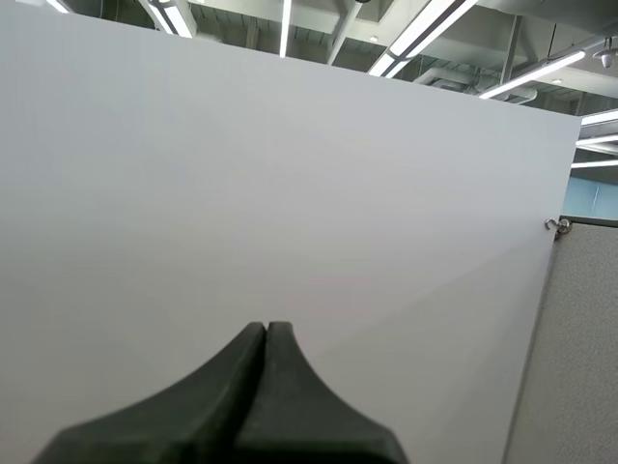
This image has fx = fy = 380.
- Compared with point (350,45), is point (139,233) farther from the camera?
- no
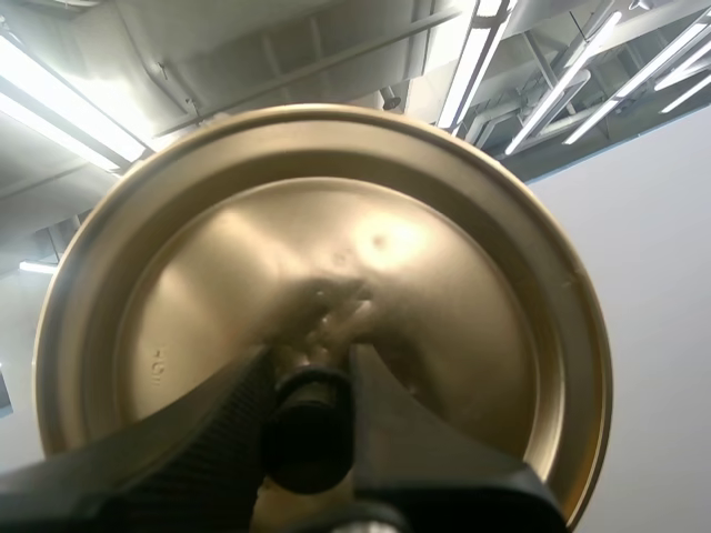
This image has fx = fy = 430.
- Compared with point (312,180), is point (653,490) farther from the camera?
- yes
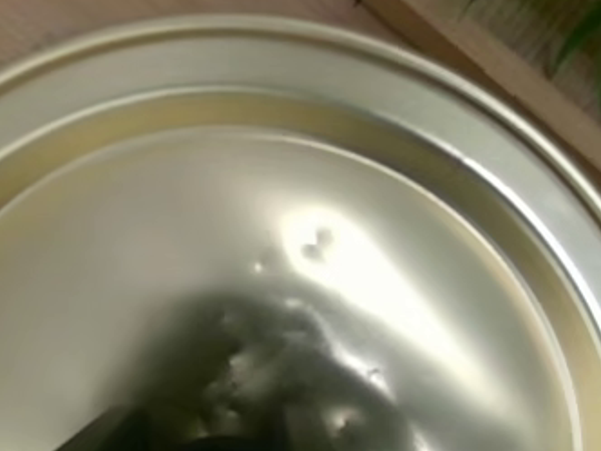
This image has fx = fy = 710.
- Compared with point (522,96), is point (140,335) farther from the camera?
- no
